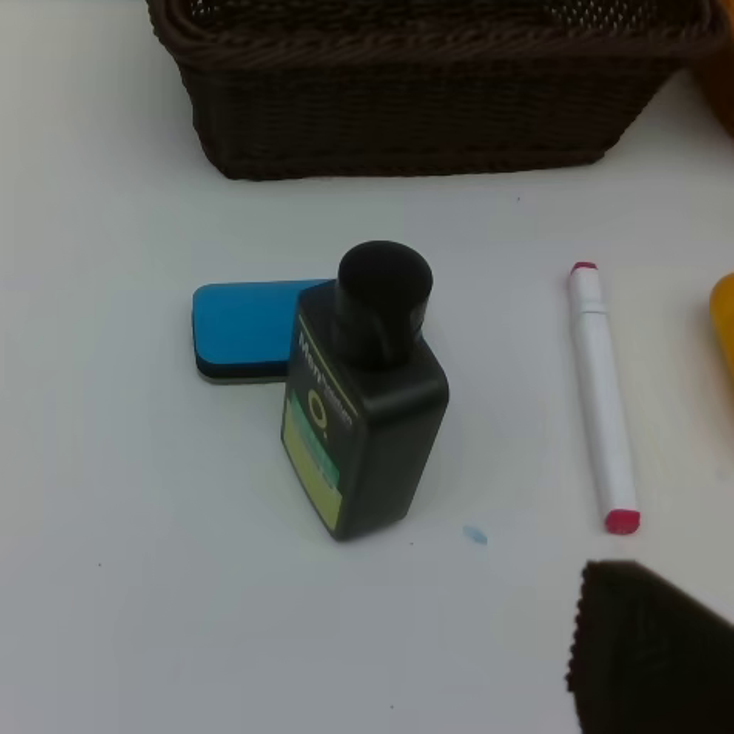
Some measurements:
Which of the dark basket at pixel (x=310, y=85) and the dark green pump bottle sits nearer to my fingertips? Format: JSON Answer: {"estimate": "dark green pump bottle"}
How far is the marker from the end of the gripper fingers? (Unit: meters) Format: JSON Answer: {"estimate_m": 0.378}
